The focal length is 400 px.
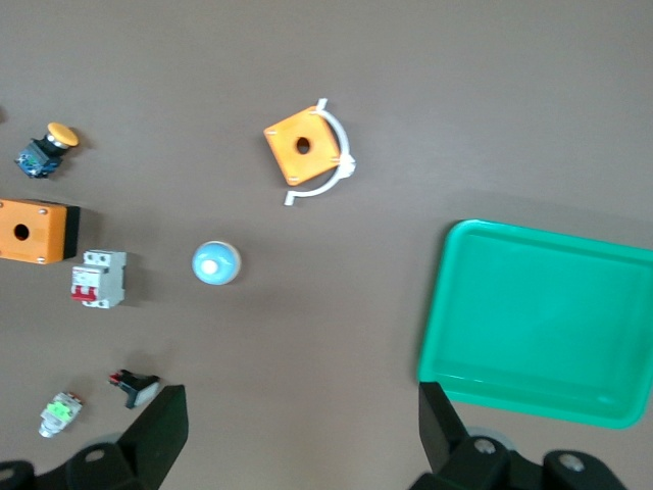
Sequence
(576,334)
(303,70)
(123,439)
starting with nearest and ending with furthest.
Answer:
(123,439), (303,70), (576,334)

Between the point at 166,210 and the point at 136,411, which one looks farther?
the point at 136,411

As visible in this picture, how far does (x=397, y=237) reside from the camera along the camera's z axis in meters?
0.56

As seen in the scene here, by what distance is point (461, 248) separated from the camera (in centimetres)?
56.3

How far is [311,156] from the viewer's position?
1.617ft

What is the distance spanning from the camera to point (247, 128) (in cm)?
54.9

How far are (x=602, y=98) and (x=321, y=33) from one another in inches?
15.42

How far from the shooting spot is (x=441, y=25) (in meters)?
0.53

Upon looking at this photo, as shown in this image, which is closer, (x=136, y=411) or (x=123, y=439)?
(x=123, y=439)

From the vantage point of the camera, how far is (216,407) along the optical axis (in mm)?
605

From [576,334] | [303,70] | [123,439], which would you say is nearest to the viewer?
[123,439]

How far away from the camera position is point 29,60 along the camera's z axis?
54.4cm

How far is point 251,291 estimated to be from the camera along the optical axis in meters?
0.58

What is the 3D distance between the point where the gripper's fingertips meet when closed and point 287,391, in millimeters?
467

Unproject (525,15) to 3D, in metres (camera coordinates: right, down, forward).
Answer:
(0.262, -0.308, 0.521)

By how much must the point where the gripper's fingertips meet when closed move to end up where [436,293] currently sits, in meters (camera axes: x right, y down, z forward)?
(0.160, 0.005, 0.386)

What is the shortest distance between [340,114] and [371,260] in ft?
0.69

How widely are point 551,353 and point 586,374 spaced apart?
63mm

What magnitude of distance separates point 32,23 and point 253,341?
53.7 cm

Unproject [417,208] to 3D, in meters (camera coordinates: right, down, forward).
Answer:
(0.126, -0.054, 0.559)

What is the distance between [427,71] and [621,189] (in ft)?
1.05

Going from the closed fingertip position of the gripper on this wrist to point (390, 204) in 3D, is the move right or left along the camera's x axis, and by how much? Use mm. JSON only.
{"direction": "right", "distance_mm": 97}

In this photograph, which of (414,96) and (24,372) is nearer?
(414,96)

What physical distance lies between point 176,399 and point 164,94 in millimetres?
517

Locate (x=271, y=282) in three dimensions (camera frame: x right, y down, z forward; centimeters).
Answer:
(-8.3, 5.2, 57.7)

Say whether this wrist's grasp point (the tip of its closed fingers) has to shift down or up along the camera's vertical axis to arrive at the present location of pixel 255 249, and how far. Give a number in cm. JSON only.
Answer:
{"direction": "up", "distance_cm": 5.5}

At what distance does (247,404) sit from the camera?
60.3 centimetres
